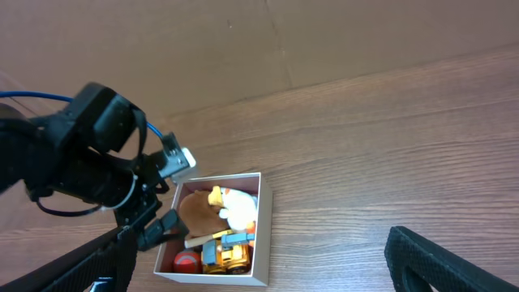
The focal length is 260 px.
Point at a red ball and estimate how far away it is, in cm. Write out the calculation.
Location: (188, 259)
Edges: (187, 251), (187, 272)
Span in the image = 272 - 251 = 21 px
Real span ≈ 3.9 cm
Distance = focal length · real span / span in the image = 260 · 3.9 / 21 = 48.3 cm
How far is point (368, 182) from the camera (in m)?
0.536
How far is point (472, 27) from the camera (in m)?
0.591
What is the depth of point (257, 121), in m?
0.743
